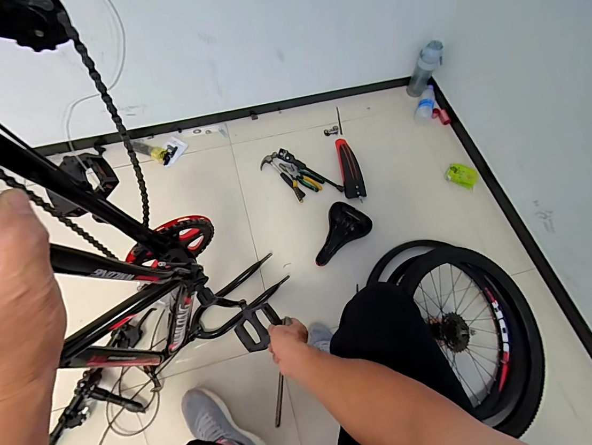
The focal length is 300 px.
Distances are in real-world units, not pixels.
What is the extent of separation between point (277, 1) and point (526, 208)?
1.096 meters

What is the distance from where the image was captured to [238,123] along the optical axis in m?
1.257

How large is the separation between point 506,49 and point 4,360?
1.018 metres

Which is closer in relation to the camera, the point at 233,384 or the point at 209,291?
the point at 209,291

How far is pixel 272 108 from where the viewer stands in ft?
4.174

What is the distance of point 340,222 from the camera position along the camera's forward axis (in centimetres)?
101.2

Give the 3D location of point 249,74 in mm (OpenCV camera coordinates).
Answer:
(-175, -561, 1130)

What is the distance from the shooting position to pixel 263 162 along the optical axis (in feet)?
3.875

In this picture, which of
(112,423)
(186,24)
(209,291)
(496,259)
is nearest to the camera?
(209,291)

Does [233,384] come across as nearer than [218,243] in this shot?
Yes

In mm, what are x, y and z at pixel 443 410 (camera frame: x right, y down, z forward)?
(152, 194, 308)

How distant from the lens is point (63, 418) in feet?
2.680

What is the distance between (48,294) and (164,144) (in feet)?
3.722

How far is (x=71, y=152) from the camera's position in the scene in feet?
3.824

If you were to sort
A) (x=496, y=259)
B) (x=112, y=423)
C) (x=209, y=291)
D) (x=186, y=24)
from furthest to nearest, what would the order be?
1. (x=496, y=259)
2. (x=186, y=24)
3. (x=112, y=423)
4. (x=209, y=291)

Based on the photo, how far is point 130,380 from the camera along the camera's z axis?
0.887 m

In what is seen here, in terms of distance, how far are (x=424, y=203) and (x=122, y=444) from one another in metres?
1.328

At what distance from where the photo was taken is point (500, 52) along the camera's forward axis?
77.1 centimetres

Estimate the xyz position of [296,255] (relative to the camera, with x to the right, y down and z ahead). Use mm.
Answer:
(3, 114, 1039)

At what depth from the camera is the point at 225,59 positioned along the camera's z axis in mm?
1075

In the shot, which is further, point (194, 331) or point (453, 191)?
point (453, 191)

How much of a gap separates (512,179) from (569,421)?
2.381 feet

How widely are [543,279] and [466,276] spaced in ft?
0.786
